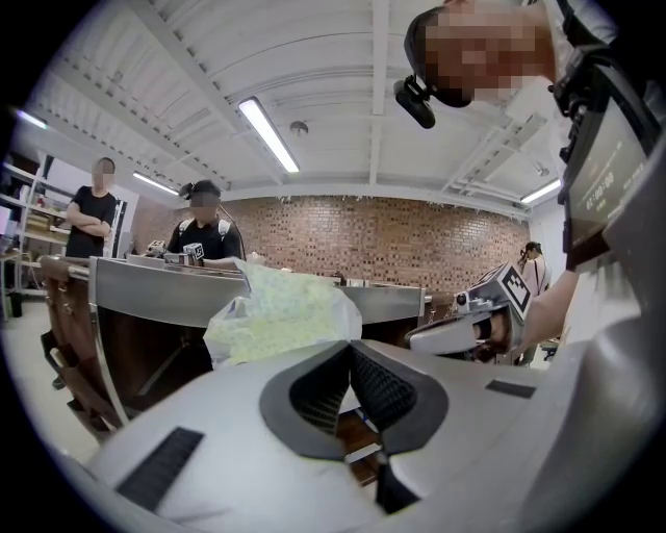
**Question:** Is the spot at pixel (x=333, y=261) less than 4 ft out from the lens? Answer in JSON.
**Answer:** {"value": false}

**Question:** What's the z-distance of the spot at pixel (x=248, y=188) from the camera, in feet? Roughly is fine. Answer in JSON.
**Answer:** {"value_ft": 9}

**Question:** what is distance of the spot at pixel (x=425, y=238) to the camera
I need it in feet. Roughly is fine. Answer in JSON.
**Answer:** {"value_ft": 8}

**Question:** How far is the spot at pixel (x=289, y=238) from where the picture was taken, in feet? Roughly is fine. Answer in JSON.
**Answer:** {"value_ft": 8}

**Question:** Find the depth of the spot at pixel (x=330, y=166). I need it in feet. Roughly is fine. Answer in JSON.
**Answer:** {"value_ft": 7}

